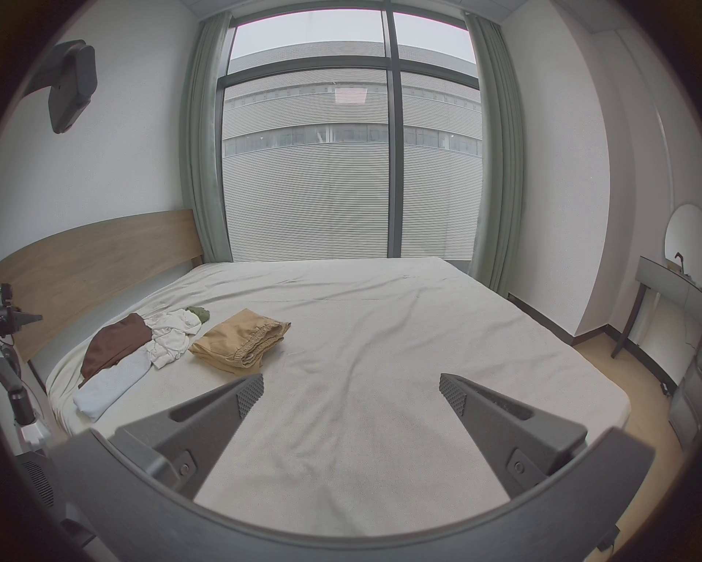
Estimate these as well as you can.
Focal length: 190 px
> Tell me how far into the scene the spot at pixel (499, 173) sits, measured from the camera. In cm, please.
In camera coordinates, the spot at pixel (499, 173) has a depth of 109 cm.
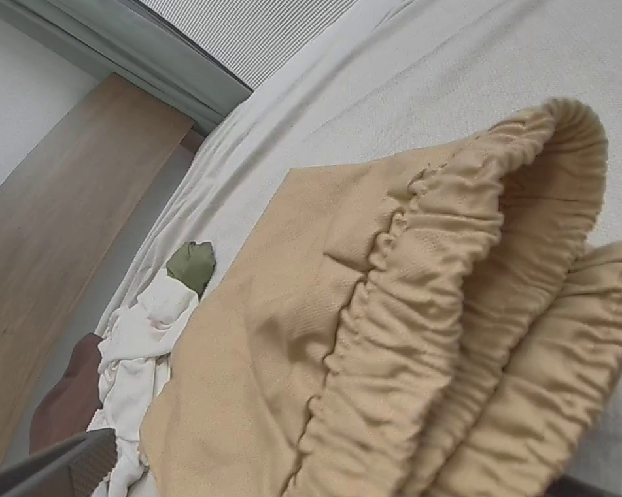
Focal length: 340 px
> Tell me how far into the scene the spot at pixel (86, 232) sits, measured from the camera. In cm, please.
In camera coordinates, the spot at pixel (86, 232) has a depth of 88 cm.
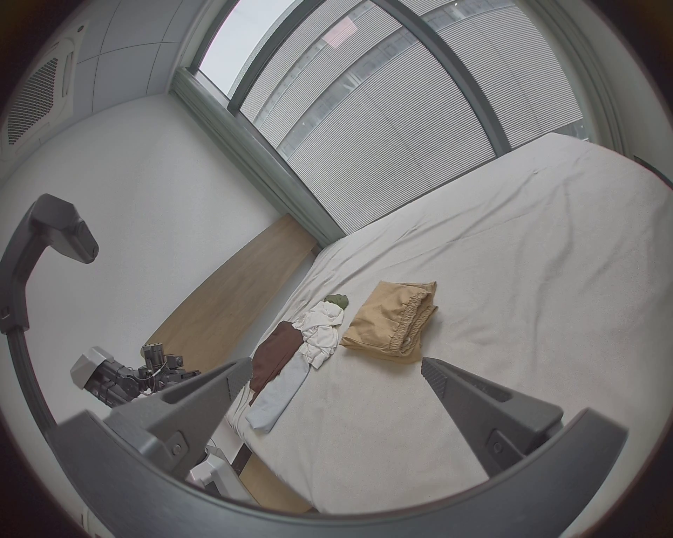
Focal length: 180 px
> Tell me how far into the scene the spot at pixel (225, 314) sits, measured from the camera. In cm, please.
In camera coordinates, the spot at pixel (225, 314) has a depth of 97 cm.
